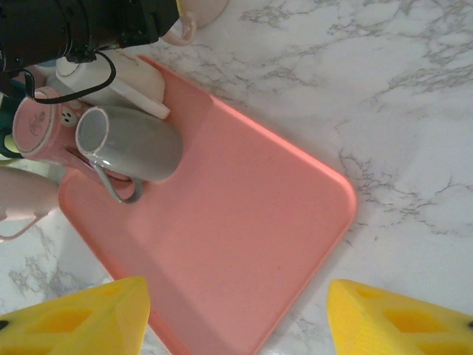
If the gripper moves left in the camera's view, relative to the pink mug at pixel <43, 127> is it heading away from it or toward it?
Toward it.
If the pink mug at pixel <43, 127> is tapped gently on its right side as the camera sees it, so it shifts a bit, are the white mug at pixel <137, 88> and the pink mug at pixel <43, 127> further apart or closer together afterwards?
Further apart.
